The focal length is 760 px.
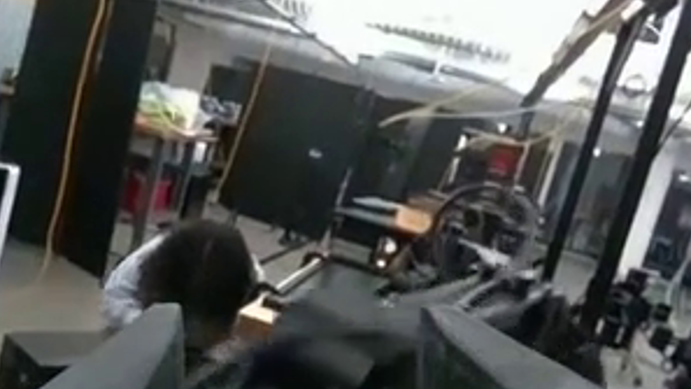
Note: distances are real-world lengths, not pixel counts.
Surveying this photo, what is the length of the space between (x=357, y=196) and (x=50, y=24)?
2.314 meters

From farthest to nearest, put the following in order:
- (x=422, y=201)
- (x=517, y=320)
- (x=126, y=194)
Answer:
(x=126, y=194), (x=422, y=201), (x=517, y=320)

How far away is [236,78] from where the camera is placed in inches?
192.93

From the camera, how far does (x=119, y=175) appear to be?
4.467m

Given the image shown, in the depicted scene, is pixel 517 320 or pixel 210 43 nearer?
pixel 517 320

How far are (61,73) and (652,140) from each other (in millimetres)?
3687

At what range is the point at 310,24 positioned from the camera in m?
4.999

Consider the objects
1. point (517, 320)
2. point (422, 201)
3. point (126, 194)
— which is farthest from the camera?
point (126, 194)

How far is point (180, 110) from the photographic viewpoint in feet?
15.961

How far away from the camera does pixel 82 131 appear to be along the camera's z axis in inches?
176.64

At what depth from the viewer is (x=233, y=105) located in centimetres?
488.8

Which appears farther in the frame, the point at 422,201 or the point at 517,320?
the point at 422,201

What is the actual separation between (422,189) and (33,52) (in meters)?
2.579

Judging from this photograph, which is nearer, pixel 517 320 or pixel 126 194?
pixel 517 320

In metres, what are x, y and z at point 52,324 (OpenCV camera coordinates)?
(-1.451, 0.645, 3.556)

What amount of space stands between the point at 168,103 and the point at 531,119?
2.258m

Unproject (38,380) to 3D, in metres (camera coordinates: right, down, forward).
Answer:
(-0.883, 0.536, 2.056)

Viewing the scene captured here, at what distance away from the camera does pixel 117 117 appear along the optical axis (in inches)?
175.29

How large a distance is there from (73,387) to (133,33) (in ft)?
15.286

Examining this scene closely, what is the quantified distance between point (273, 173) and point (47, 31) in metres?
1.657

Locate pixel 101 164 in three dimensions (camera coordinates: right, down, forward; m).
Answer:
(-1.501, -0.187, 4.472)

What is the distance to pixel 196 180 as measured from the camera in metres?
4.924

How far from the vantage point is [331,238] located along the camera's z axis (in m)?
3.365
